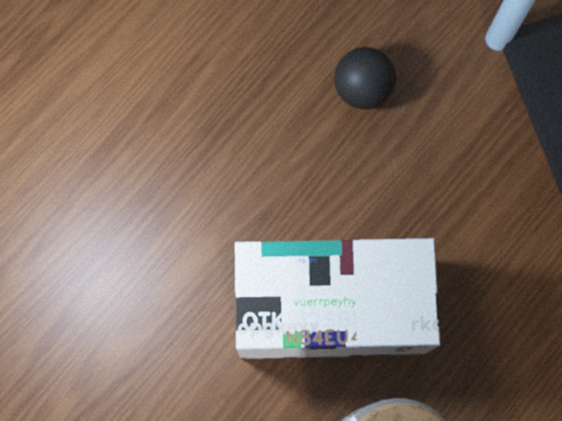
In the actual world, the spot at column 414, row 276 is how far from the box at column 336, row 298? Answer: 4.9 centimetres
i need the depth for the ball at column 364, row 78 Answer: 69.1 centimetres
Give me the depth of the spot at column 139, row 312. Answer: 69.7 centimetres
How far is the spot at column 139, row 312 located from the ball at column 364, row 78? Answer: 21.9 centimetres
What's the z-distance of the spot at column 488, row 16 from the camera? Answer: 74.6 centimetres
